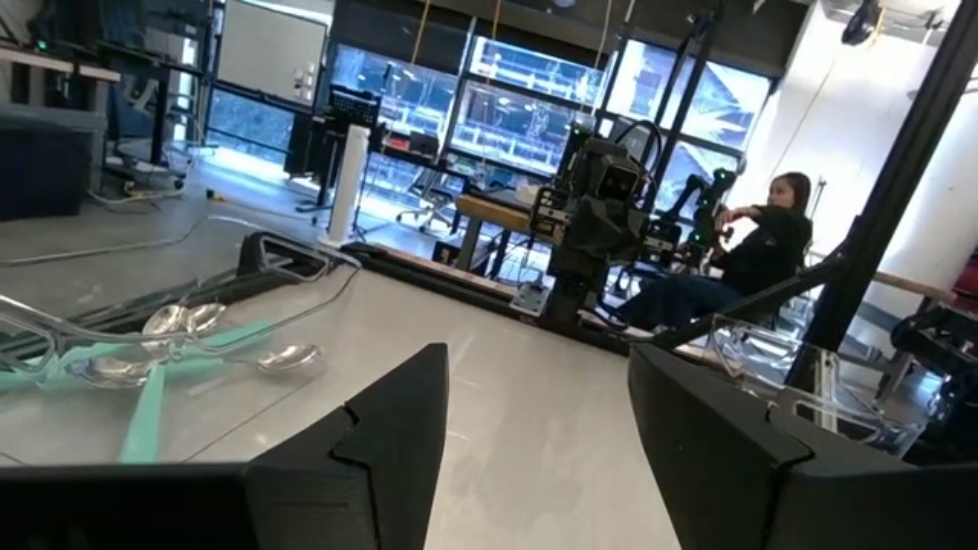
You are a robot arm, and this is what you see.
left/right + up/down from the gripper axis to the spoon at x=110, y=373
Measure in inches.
left by 11, down by 5
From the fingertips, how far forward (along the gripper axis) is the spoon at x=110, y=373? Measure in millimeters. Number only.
208
